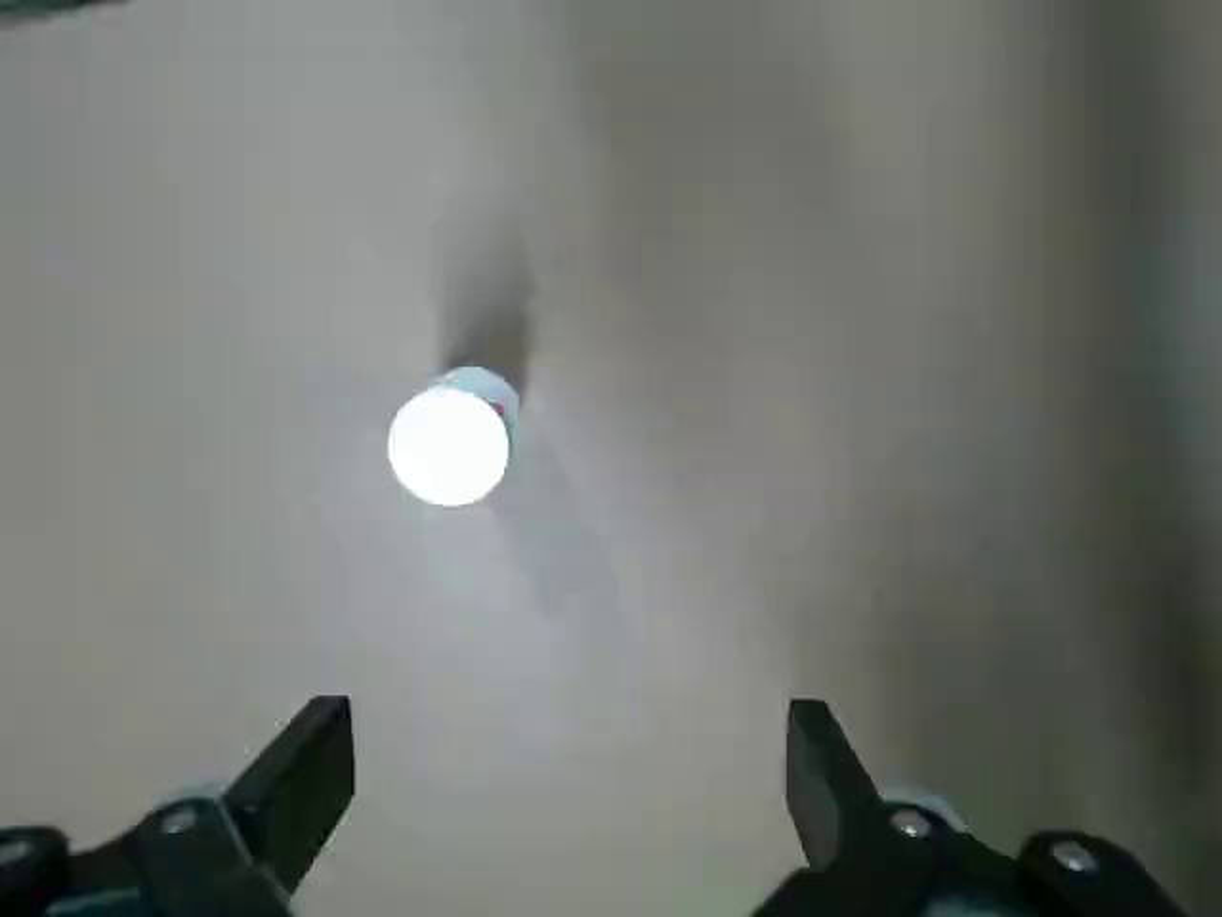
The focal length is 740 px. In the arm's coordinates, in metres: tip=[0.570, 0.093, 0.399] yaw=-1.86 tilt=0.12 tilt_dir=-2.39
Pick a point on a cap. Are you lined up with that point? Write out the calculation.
Cap: pixel (453, 446)
Spot straight below the gripper: (557, 437)
Error right in the image ≈ -0.053 m
Error up in the image ≈ 0.023 m
Image right, in the arm's axes = (cos(yaw), sin(yaw)) = (cos(-1.86), sin(-1.86)) = (-0.285, -0.958)
Image up, in the arm's axes = (-sin(yaw), cos(yaw)) = (0.958, -0.285)
Move = error right · image right + error up · image up = -0.053 · (-0.285, -0.958) + 0.023 · (0.958, -0.285) = (0.037, 0.044) m
New position = tip + move = (0.570, 0.093) + (0.037, 0.044) = (0.607, 0.137) m
Length of the move = √(0.037² + 0.044²) = 0.057 m
Lined up (within 0.02 m)? 0.057 ≥ 0.02, so no
